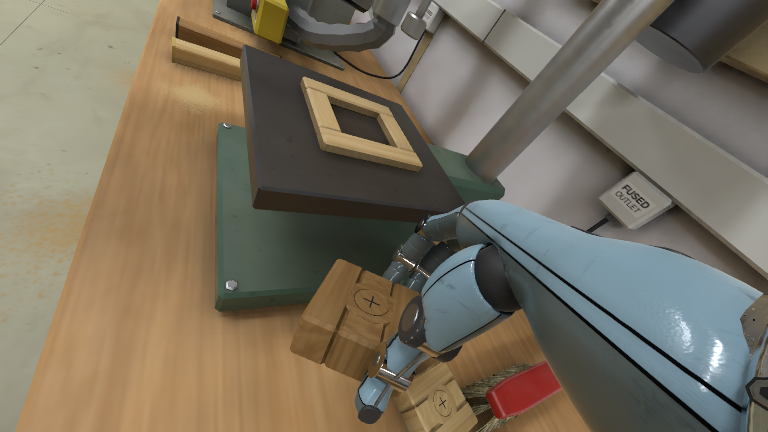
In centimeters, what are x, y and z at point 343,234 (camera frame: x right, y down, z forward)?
(-5.5, 2.5, 38.8)

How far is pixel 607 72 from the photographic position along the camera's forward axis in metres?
0.53

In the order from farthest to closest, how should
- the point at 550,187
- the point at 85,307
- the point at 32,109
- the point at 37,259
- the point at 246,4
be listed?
the point at 32,109 > the point at 37,259 > the point at 246,4 > the point at 550,187 > the point at 85,307

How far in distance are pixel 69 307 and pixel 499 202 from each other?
335 millimetres

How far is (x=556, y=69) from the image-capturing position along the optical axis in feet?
1.19

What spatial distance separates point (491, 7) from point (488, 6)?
0.01 m

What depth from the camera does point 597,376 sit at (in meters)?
0.05

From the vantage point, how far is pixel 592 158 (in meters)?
0.54

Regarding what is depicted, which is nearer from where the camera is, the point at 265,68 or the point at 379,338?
the point at 379,338

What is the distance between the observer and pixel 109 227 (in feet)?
0.93

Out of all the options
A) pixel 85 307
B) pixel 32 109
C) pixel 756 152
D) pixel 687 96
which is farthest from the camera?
pixel 32 109

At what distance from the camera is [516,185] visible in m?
0.66

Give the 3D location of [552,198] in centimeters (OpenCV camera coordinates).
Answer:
(35.1, -3.6, 59.3)

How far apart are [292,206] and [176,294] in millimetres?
160

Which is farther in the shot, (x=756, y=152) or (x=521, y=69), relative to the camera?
(x=521, y=69)

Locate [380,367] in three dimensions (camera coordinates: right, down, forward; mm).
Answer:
(-2, 74, 138)

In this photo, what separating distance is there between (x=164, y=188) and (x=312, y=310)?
0.30 m

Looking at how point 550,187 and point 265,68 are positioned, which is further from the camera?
point 550,187

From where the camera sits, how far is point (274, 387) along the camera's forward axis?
0.870ft

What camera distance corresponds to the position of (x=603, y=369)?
52 mm

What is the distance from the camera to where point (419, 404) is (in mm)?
292

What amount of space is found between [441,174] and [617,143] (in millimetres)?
342

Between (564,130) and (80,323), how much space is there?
75.7cm
